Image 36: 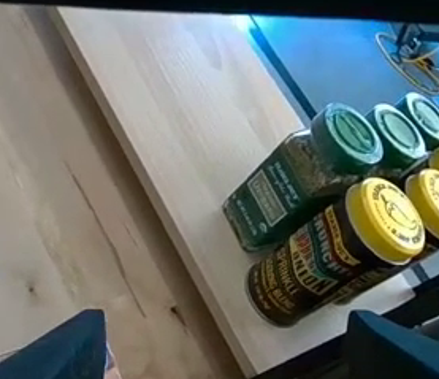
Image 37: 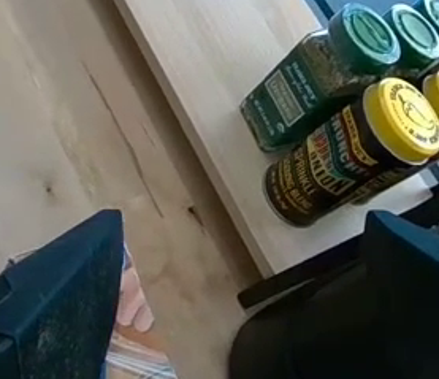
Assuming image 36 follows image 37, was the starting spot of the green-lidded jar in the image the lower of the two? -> no
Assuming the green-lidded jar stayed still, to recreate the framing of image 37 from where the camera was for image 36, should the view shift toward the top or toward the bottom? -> toward the bottom
